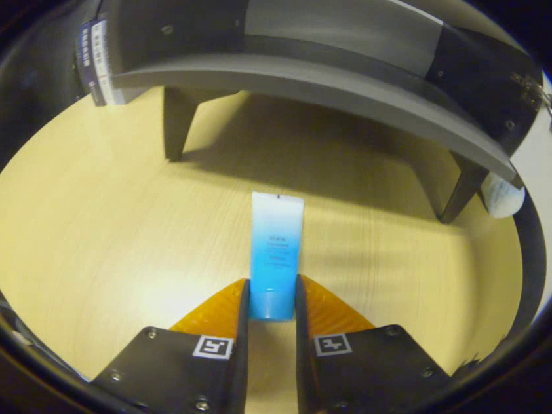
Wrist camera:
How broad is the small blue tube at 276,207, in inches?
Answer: My estimate is 1.2 inches.
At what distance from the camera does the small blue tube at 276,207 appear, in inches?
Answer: I'd estimate 5.8 inches.
